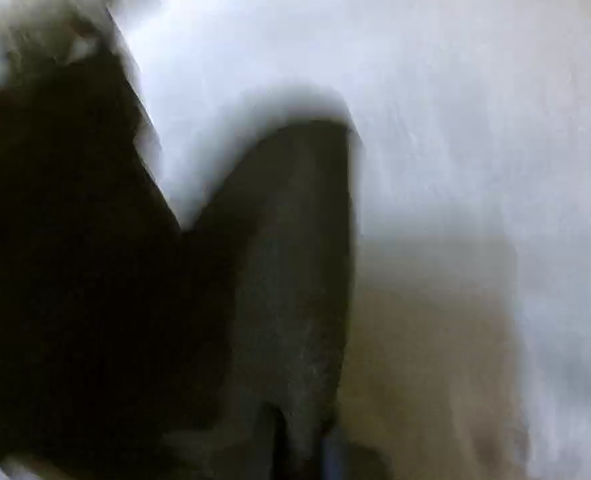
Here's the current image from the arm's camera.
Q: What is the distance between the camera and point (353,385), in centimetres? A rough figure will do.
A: 19
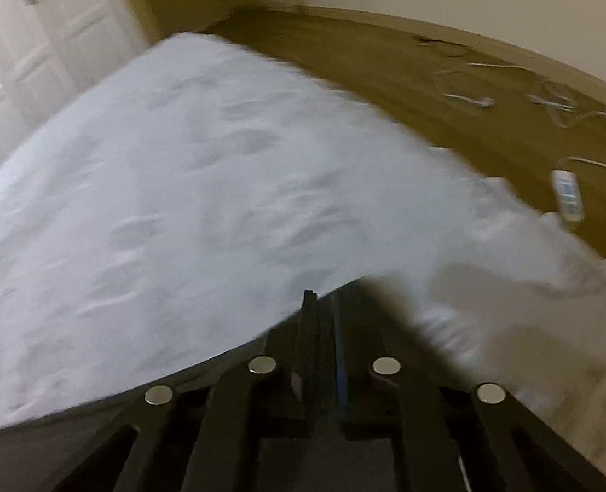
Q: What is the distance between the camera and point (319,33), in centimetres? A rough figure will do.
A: 189
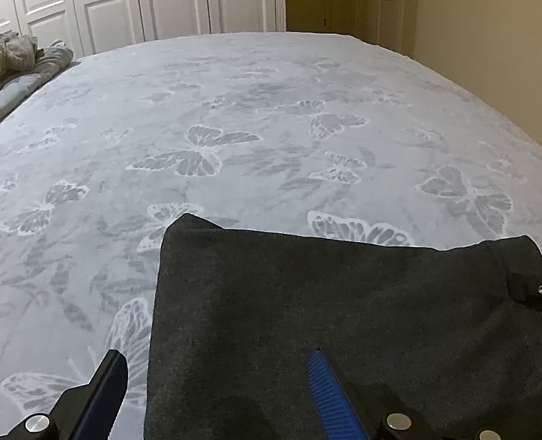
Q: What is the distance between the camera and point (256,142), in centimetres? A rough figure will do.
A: 44
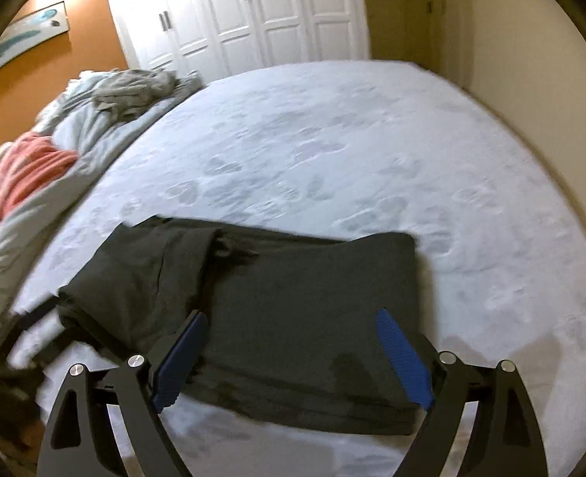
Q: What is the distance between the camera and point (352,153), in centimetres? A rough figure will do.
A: 37
